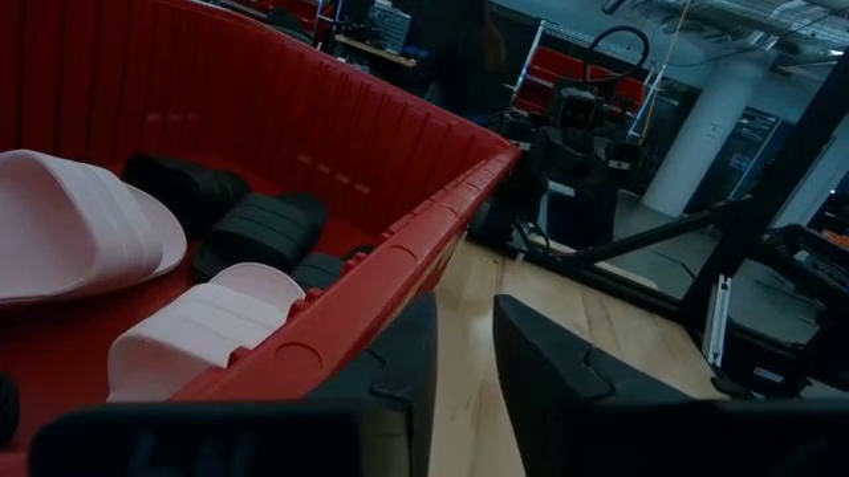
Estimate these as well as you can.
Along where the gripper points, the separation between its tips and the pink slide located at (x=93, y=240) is 165 mm.
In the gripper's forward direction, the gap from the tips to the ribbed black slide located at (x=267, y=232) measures 271 mm.
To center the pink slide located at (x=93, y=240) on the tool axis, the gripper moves 230 mm left and 38 mm down.
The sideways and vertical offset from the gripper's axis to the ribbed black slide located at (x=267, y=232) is 156 mm left and 68 mm down.
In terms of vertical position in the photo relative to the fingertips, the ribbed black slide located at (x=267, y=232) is further up.
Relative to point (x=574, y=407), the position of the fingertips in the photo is higher.
